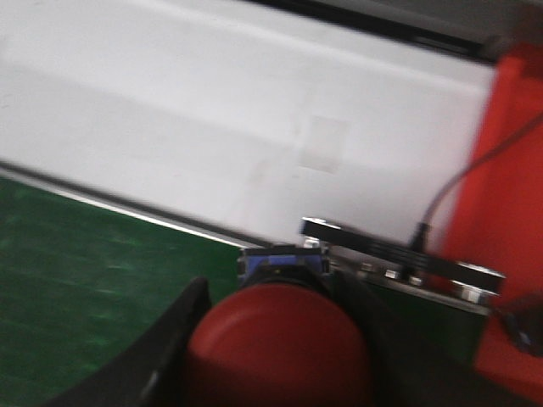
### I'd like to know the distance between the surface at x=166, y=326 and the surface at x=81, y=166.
26.7 centimeters

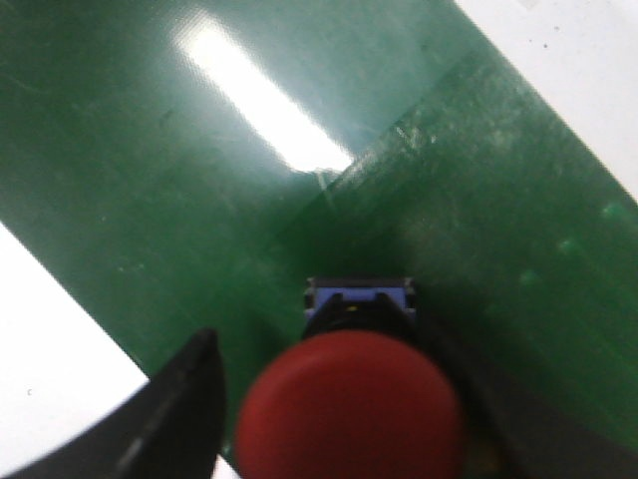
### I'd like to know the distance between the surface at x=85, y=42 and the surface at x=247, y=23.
5.3 centimeters

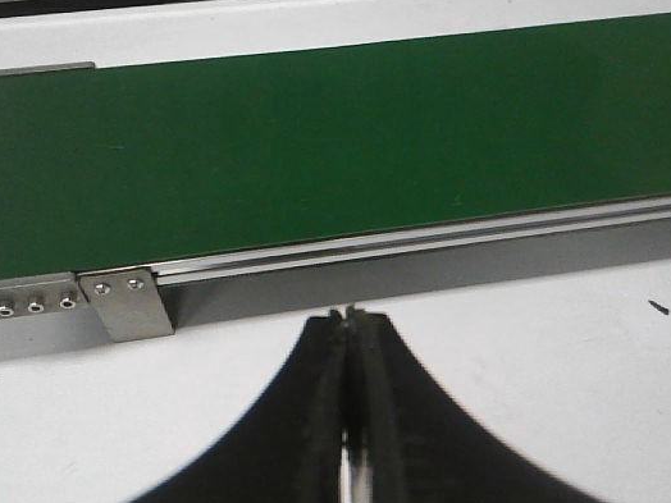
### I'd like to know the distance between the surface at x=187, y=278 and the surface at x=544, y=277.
21.6 centimeters

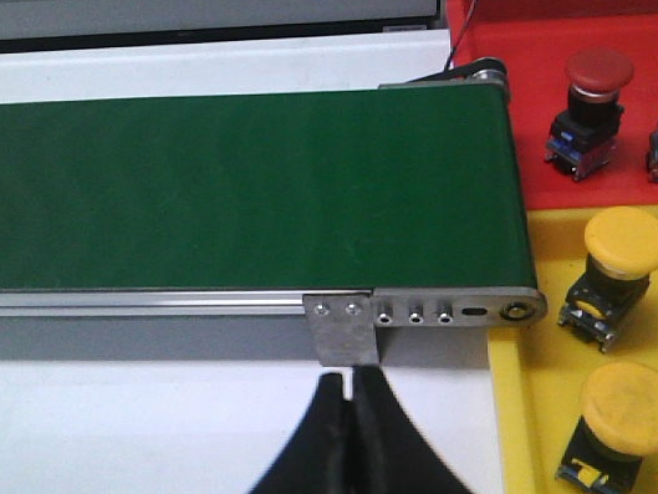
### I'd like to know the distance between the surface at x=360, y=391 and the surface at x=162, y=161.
28.8 centimeters

